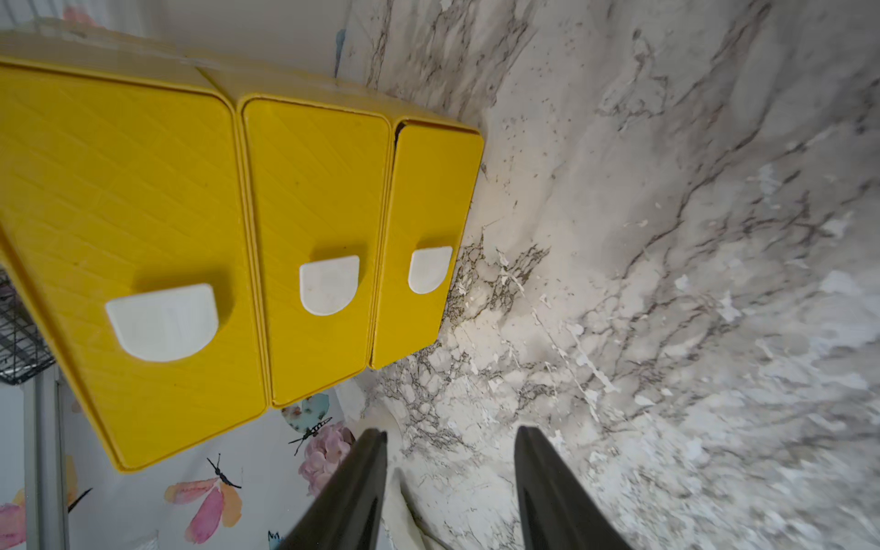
the yellow drawer seen at (316, 151) sideways distance from gripper = 0.063 m left.
the white tab handle seen at (166, 323) L-R distance from jaws = 0.123 m left.
the yellow drawer seen at (316, 151) along-axis offset from fingertips = 0.097 m.
the white tab handle seen at (166, 323) along-axis offset from fingertips = 0.048 m.
